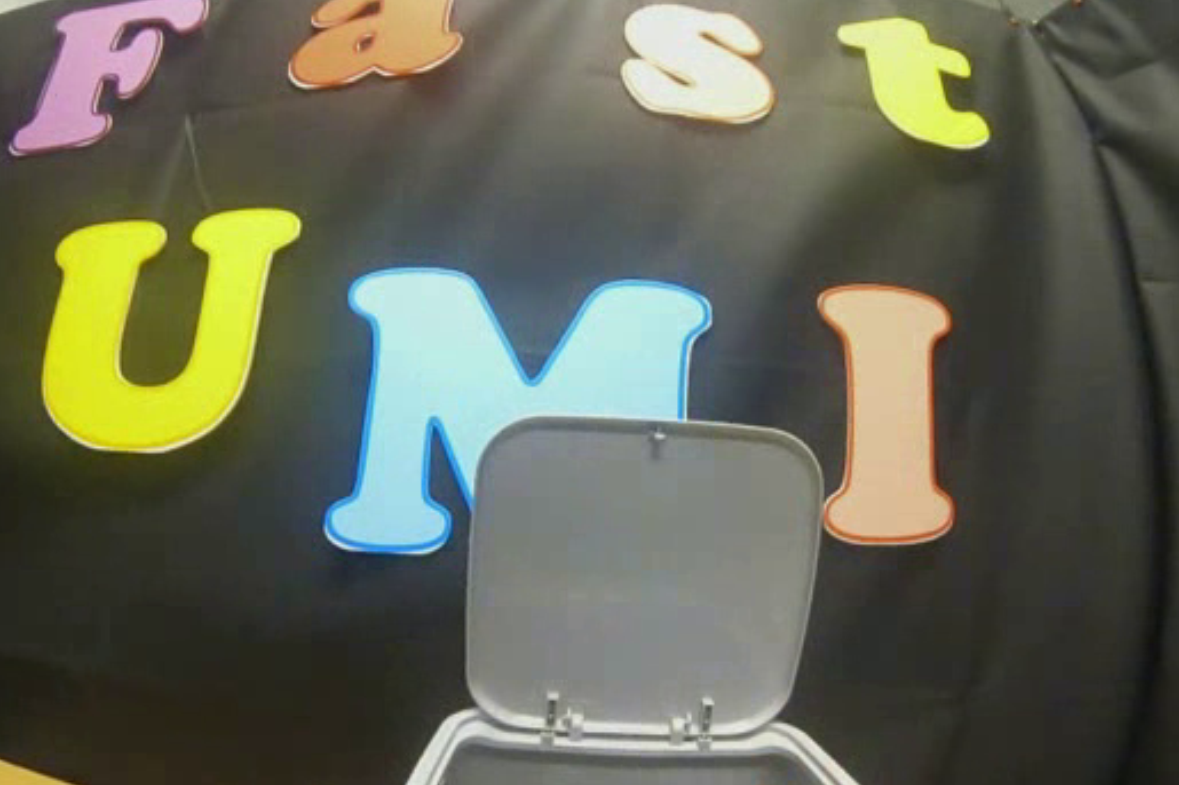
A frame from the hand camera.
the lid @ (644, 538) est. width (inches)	7.6
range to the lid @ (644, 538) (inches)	15.2
